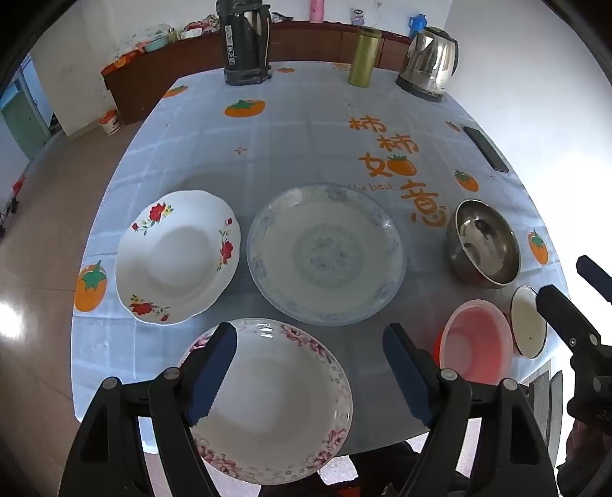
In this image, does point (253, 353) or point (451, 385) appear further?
point (253, 353)

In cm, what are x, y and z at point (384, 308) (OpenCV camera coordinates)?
(8.9, 5.2, 25.9)

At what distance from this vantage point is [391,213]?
1.026 ft

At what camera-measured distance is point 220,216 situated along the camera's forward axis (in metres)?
0.273

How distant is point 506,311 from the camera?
262 mm

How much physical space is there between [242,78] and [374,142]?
39.9cm

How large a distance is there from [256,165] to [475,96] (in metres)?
2.248

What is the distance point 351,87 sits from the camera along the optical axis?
492 mm

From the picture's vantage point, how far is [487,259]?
0.266m

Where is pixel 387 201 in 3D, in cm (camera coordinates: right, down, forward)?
(11.5, -9.0, 32.1)

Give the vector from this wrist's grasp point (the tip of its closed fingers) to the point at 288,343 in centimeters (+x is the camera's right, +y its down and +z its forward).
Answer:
(-1.9, 4.7, 9.7)

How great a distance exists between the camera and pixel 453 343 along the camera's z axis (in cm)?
24.2

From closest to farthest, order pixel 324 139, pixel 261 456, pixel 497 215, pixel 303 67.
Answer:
pixel 261 456, pixel 497 215, pixel 324 139, pixel 303 67

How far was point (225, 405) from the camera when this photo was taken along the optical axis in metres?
0.205

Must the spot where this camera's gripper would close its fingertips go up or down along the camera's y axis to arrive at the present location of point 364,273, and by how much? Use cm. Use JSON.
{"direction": "up", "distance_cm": 2.2}

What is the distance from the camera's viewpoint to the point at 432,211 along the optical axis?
0.322 metres

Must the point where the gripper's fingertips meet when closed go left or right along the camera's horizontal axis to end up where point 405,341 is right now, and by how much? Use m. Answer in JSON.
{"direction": "right", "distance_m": 0.042}

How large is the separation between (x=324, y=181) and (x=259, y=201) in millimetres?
99

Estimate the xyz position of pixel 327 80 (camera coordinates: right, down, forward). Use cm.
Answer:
(5.4, -51.0, 50.6)

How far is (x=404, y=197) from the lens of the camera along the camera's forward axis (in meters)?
0.329

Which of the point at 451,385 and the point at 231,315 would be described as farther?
the point at 231,315

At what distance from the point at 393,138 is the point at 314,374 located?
1.413 ft

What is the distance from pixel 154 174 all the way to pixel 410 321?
46.5 centimetres

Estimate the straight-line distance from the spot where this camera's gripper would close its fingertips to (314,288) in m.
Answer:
0.130

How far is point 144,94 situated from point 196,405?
2857 mm

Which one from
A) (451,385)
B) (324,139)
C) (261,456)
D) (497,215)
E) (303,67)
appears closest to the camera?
(451,385)
